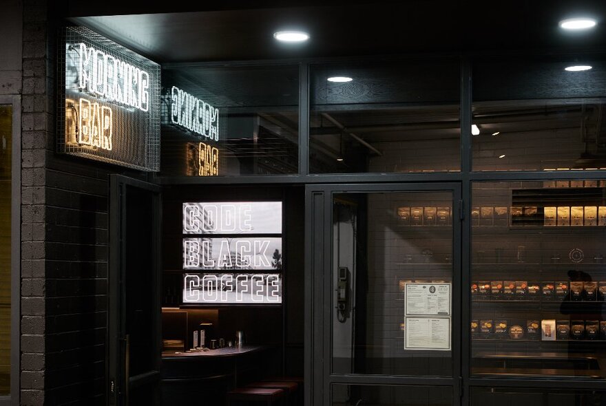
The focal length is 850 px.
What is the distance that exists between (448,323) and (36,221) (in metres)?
2.71

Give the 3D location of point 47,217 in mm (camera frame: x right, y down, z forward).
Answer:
(-1470, 81, 4891)

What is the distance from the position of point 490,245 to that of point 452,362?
817 millimetres

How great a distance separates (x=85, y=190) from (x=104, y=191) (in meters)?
0.24

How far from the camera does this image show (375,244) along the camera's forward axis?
5.74m

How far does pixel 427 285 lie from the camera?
568 centimetres

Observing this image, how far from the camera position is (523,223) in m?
5.57

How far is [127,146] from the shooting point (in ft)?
18.4

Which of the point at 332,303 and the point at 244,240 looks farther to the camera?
the point at 244,240

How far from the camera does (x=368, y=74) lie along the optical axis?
584 centimetres

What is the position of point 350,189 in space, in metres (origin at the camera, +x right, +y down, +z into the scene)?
(0.32, -0.09, 5.79)

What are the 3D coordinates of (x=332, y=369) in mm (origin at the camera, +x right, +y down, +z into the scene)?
(203, 1134, 5762)

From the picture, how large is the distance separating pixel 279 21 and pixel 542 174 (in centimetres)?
200

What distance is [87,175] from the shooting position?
5.32 metres

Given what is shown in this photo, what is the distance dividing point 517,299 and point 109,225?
8.75 feet

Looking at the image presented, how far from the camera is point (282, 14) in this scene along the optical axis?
4.88 m

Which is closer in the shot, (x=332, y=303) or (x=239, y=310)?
(x=332, y=303)

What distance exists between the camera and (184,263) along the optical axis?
9.47m

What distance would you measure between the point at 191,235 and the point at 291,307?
4.52 feet

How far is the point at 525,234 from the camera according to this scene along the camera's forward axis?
5.58m
